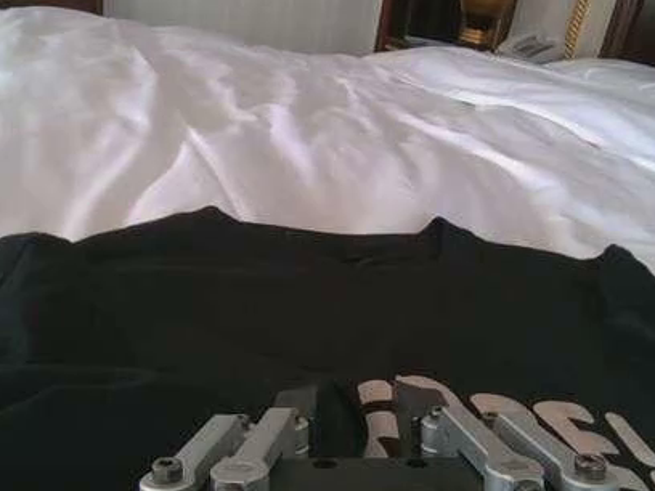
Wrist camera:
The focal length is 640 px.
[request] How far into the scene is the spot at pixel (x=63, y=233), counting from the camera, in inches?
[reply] 16.2
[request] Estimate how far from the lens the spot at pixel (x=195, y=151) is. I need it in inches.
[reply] 22.5
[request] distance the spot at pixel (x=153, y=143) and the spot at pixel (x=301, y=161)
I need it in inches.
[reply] 5.4
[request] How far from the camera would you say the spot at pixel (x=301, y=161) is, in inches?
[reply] 24.2
